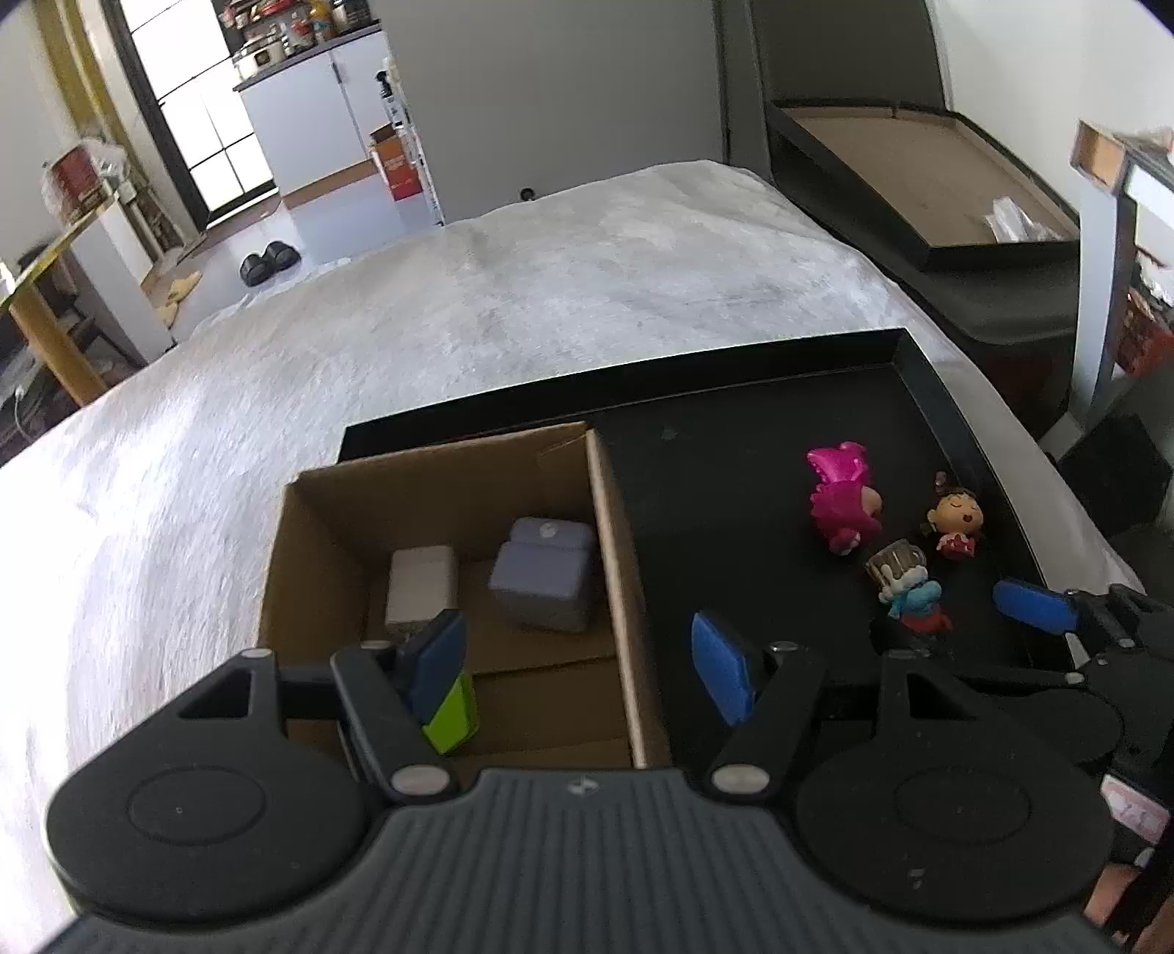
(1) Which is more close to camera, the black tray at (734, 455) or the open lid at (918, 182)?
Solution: The black tray
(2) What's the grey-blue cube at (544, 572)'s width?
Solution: About 4.7cm
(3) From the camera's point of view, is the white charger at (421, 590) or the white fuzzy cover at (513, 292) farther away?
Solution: The white fuzzy cover
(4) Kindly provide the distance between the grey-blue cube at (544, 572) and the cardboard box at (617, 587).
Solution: About 6.6cm
